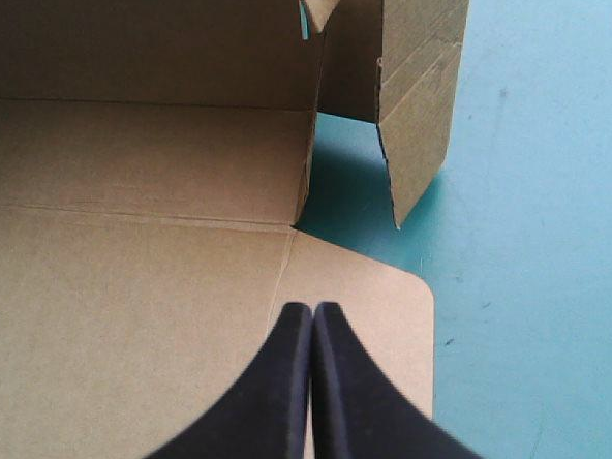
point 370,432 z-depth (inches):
2.8
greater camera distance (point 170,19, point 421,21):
point 170,19
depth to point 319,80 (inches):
14.0
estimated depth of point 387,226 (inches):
13.7
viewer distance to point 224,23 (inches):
13.6
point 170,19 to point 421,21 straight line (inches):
7.7
